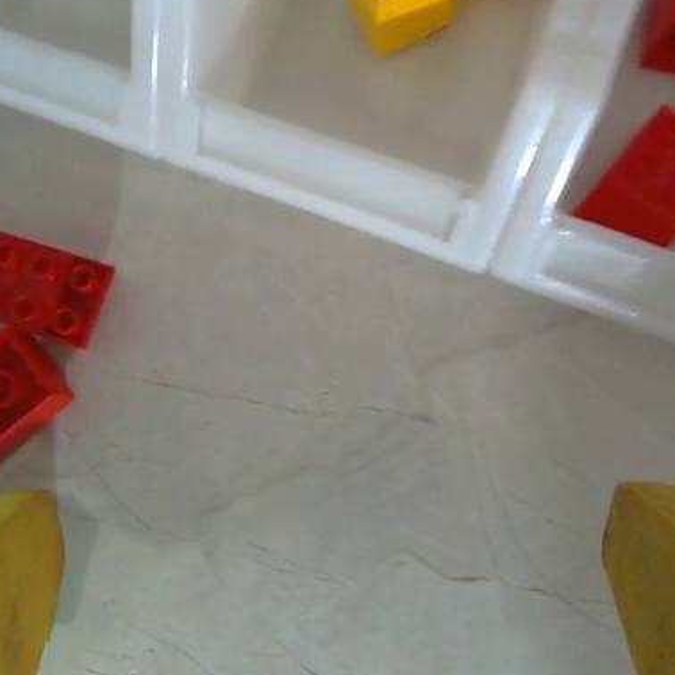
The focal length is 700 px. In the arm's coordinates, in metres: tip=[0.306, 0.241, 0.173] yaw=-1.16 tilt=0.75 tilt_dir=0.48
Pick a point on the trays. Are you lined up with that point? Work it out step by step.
Trays: pixel (311, 170)
Where the gripper would land if lowered straight down: (359, 489)
Gap right in the picture ≈ -0.012 m
Gap up in the picture ≈ 0.102 m
Picture right, in the arm's axes = (cos(yaw), sin(yaw)) = (cos(-1.16), sin(-1.16)) = (0.399, -0.917)
Picture up, in the arm's axes = (-sin(yaw), cos(yaw)) = (0.917, 0.399)
Move = gap right × picture right + gap up × picture up = -0.012 × (0.399, -0.917) + 0.102 × (0.917, 0.399) = (0.089, 0.052) m
Goal = tip + move = (0.306, 0.241) + (0.089, 0.052) = (0.395, 0.293) m
Length of the move = √(0.089² + 0.052²) = 0.103 m
Lined up (within 0.02 m)? 0.103 ≥ 0.02, so no
